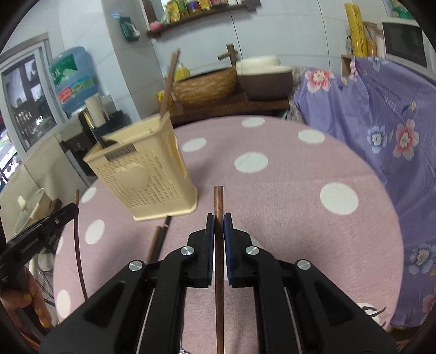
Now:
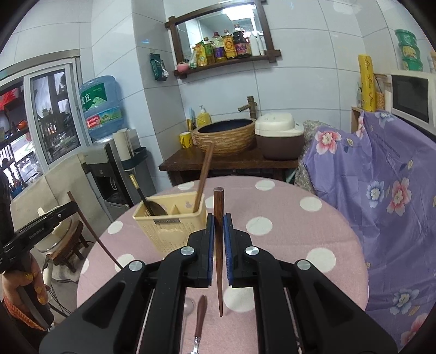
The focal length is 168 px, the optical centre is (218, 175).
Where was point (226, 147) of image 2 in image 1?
[206, 93]
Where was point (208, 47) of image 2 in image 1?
[181, 3]
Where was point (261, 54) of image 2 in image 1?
[238, 3]
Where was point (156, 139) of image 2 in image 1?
[132, 100]
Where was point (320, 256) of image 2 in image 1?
[338, 193]
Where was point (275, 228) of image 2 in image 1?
[272, 163]
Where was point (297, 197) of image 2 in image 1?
[294, 130]
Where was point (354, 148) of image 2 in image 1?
[349, 88]
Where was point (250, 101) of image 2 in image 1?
[229, 49]
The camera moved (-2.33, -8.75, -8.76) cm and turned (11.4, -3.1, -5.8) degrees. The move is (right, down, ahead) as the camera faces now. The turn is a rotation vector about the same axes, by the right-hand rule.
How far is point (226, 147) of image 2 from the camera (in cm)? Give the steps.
In image 1: (206, 93)
Lens distortion: too large to triangulate
Depth ≈ 86.0 cm
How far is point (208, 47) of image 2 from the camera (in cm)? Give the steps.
In image 1: (181, 3)
Lens distortion: too large to triangulate
Depth ≈ 89.6 cm
